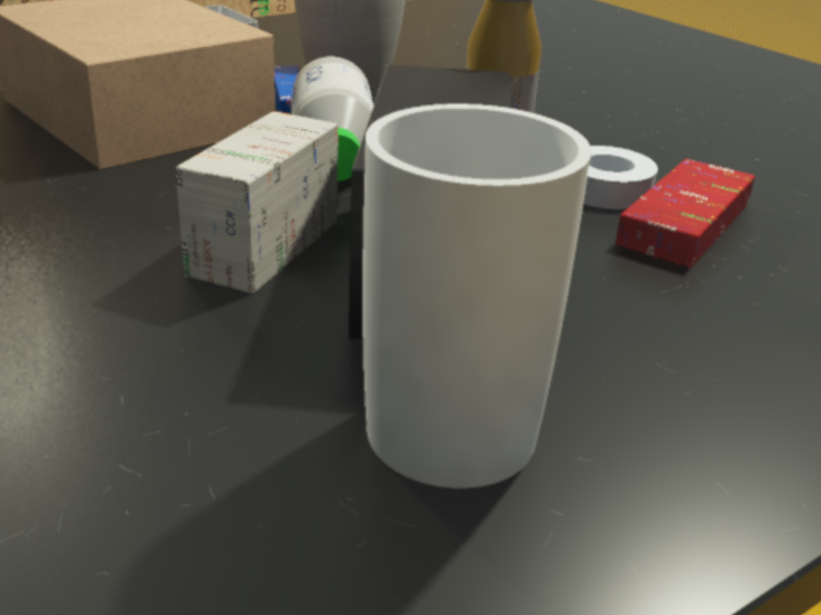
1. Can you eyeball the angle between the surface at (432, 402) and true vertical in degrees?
around 2°
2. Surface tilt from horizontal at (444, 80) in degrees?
around 0°
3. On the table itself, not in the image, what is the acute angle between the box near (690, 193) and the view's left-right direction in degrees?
around 57°
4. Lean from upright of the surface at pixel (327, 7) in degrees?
around 4°
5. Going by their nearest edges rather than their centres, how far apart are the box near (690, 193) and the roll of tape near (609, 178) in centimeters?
around 0.7 cm
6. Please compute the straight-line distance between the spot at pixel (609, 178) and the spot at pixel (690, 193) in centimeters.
around 4.9 cm
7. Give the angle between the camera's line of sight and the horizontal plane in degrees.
around 30°
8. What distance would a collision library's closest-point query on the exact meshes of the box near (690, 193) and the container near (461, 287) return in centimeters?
around 17.0 cm
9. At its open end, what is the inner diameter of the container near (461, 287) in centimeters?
around 6.9 cm
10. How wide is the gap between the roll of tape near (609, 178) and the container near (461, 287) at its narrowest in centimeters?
around 21.8 cm
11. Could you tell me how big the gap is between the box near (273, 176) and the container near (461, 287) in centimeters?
around 10.5 cm
